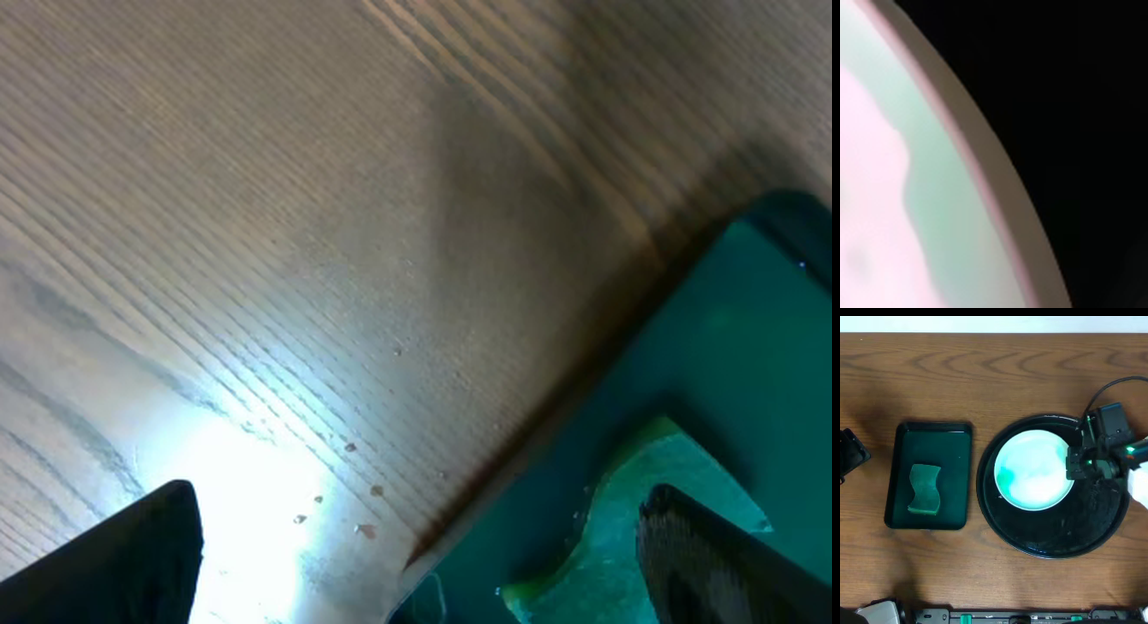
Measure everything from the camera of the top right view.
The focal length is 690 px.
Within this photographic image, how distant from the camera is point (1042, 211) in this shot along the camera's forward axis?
0.619 feet

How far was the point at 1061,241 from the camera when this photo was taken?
0.611 feet

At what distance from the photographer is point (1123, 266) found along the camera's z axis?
180mm

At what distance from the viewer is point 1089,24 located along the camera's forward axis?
185 millimetres

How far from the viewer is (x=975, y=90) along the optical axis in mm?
197

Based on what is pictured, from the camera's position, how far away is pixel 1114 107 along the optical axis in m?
0.18

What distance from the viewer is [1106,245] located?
182 mm

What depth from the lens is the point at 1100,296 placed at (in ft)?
0.60

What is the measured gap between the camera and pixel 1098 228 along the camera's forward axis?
18.3cm
